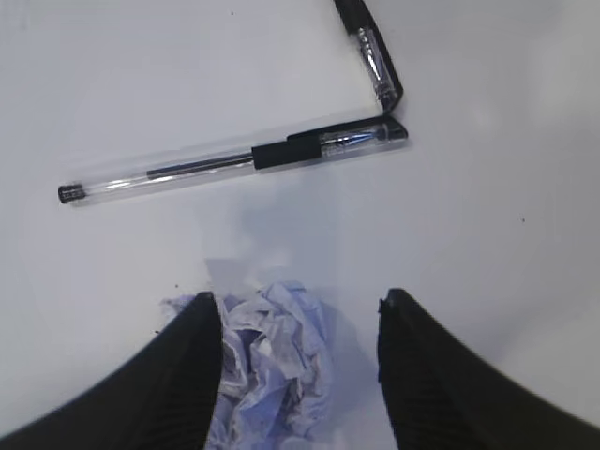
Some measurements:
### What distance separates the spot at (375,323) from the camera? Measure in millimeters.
207 millimeters.

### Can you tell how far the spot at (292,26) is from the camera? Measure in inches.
8.3 inches, roughly.

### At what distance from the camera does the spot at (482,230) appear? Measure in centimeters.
20.9 centimeters from the camera.

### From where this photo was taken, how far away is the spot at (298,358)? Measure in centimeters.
Close to 15.3 centimeters.

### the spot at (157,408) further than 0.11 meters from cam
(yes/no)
no

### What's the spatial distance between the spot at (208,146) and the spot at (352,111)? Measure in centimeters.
About 6.7 centimeters.

